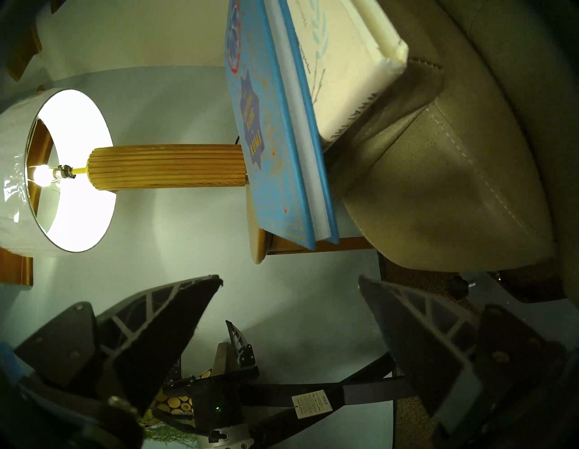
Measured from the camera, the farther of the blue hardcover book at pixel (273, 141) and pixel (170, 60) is pixel (170, 60).
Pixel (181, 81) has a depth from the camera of one hundred six centimetres.
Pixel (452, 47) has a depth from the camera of twelve centimetres.
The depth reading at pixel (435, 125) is eleven centimetres.
